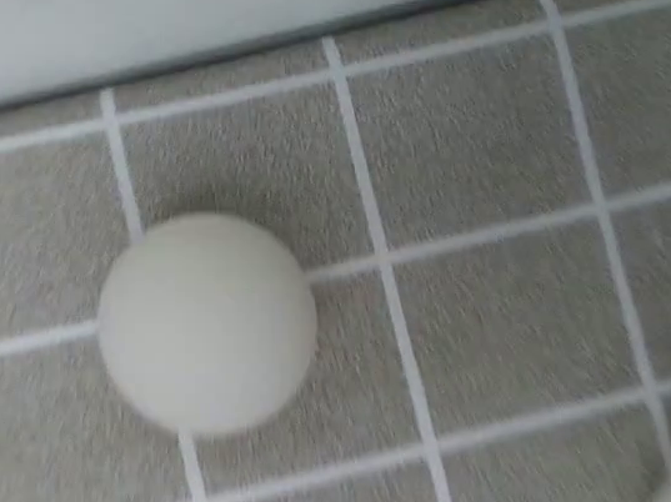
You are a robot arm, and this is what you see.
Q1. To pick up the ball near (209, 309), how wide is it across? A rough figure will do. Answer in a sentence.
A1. Measured across, the ball near (209, 309) comes to 4cm.

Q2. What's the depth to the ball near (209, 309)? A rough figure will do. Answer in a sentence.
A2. Measured from the camera, the ball near (209, 309) is 21cm away.

